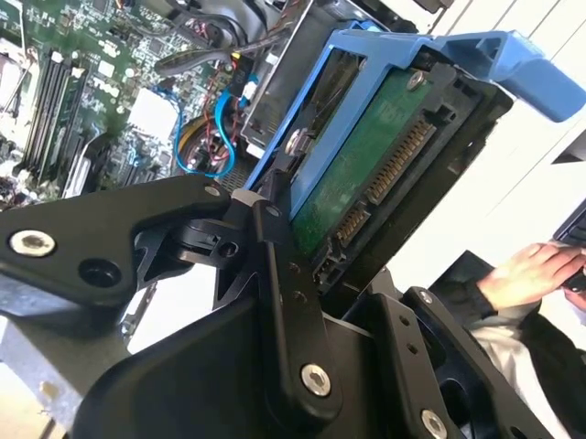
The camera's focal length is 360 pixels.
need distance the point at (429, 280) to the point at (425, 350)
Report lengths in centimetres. Estimated: 48.5 centimetres.
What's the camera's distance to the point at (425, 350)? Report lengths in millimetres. About 92 millimetres from the camera.
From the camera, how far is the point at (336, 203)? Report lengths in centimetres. Somewhere near 11.3 centimetres.
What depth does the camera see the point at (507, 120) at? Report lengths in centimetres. It's about 42.0 centimetres away.
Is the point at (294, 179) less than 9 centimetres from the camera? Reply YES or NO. NO
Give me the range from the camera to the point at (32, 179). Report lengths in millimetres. Roughly 417 millimetres from the viewpoint.
